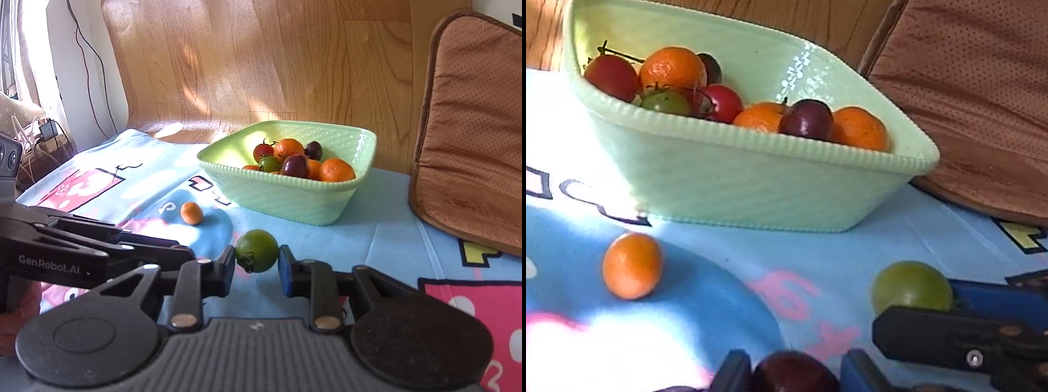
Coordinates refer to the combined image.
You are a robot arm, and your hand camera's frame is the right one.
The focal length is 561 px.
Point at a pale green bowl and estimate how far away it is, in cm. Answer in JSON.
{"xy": [761, 184], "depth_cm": 22.4}
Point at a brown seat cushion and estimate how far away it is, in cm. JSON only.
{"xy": [1023, 49], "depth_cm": 45.9}
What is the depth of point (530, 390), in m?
0.140
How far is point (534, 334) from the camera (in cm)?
15.5
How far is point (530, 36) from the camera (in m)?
0.314
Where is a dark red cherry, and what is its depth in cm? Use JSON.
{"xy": [791, 390], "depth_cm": 14.6}
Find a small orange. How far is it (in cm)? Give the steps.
Location: (632, 264)
Endpoints: (632, 233), (632, 300)
Apparent size = 300 − 233 = 67 px
True size ≈ 2.2 cm
Distance = focal length × true size ÷ apparent size = 561 × 2.2 ÷ 67 = 18.4 cm
